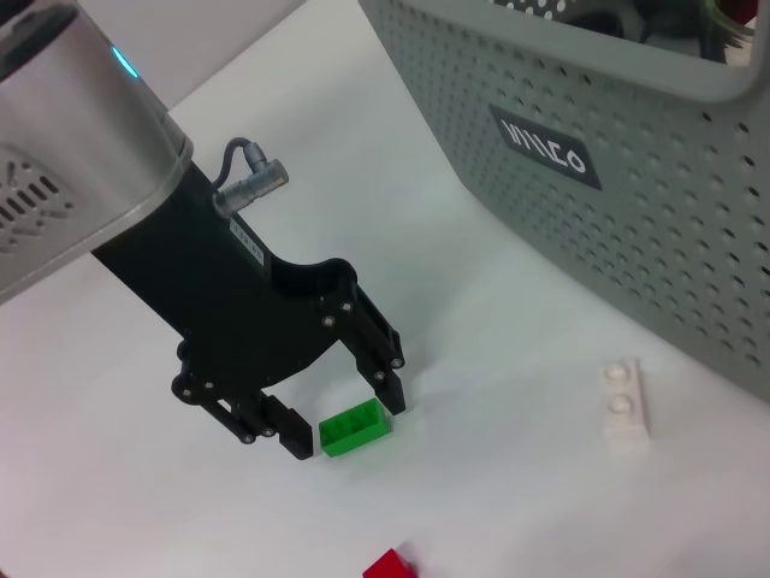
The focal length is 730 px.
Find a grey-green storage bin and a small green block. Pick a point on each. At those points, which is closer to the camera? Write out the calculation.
Grey-green storage bin: at (625, 181), depth ≈ 22.7 cm
Small green block: at (355, 428), depth ≈ 34.7 cm
Depths: 22.7 < 34.7
Closer: grey-green storage bin
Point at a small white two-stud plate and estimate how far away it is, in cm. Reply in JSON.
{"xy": [625, 403], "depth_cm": 28.9}
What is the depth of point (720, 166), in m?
0.18
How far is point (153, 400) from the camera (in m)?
0.45
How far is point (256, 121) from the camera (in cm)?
62.5
